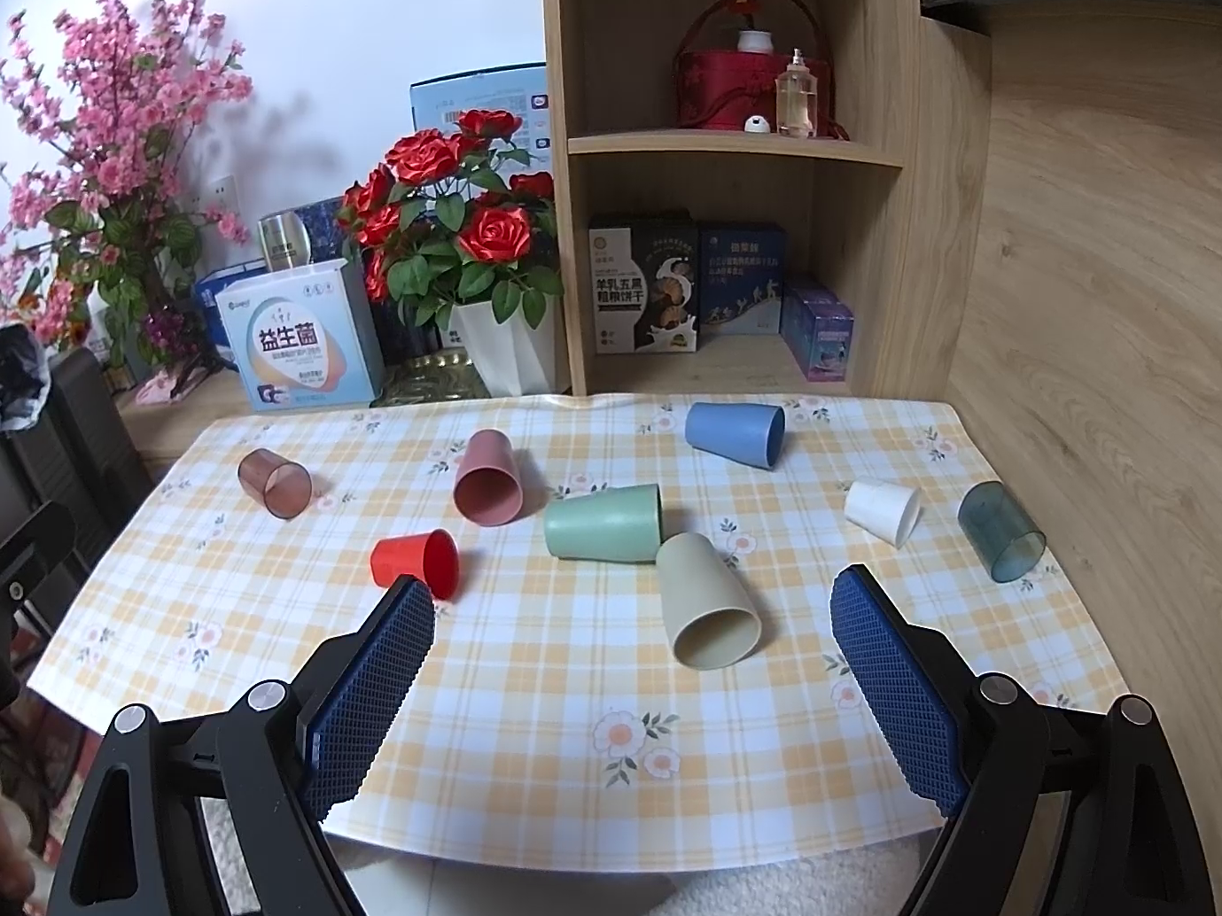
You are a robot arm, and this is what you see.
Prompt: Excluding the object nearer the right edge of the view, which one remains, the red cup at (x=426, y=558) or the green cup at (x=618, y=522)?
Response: The red cup.

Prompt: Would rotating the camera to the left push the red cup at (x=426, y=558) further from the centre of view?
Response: No.

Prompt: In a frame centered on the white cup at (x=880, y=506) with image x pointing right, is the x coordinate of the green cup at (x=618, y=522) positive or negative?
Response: Negative.

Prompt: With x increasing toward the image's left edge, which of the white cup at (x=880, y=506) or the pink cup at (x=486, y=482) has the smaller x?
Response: The white cup.

